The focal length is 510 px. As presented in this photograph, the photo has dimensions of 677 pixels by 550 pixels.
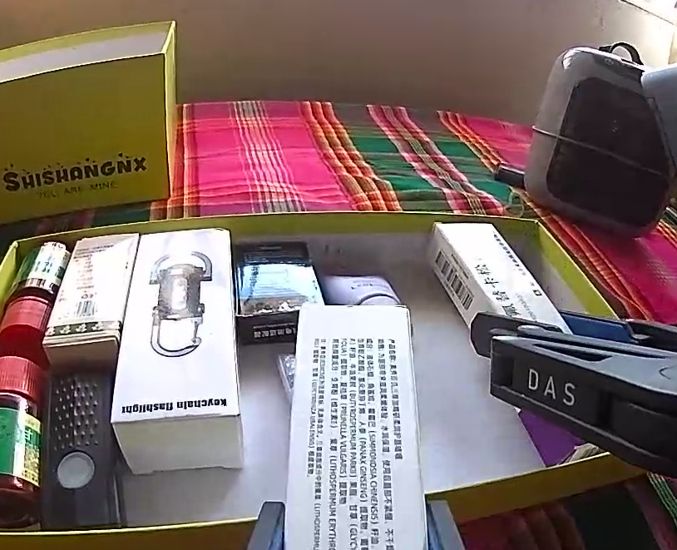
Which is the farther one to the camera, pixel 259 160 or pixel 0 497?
pixel 259 160

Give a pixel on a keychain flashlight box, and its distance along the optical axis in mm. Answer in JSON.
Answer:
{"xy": [179, 348], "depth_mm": 167}

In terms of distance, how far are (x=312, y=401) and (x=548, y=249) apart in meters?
0.194

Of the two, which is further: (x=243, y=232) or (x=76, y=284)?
(x=243, y=232)

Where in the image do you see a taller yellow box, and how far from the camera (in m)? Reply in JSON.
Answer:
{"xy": [29, 148], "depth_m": 0.260}

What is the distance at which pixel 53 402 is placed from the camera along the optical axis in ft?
0.501

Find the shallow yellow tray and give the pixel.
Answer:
[212, 547]

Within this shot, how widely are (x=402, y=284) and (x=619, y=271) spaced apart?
171 mm

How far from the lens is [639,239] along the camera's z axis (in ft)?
1.214

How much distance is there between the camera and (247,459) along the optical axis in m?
0.170

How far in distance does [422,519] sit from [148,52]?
389 mm

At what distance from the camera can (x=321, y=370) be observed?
0.130m

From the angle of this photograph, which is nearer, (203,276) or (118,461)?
(118,461)

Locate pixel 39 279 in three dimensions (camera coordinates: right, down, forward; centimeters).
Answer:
(-12.6, -0.4, 19.1)

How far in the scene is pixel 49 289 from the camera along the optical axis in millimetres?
188

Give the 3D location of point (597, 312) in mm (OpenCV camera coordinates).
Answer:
(126, 14, 227)

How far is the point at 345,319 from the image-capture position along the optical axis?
0.143 m

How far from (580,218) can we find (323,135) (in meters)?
0.219

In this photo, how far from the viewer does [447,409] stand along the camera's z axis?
0.654 ft

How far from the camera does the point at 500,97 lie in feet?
1.993
